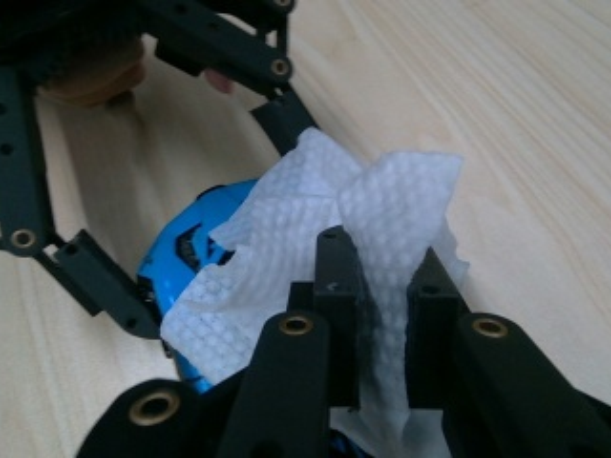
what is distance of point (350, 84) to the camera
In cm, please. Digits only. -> 19.6
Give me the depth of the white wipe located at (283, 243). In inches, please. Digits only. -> 4.0
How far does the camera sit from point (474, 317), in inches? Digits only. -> 2.7
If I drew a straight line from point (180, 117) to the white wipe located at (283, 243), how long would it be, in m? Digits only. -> 0.120
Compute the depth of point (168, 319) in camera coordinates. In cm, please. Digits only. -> 9.9
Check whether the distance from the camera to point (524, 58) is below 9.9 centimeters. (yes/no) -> no
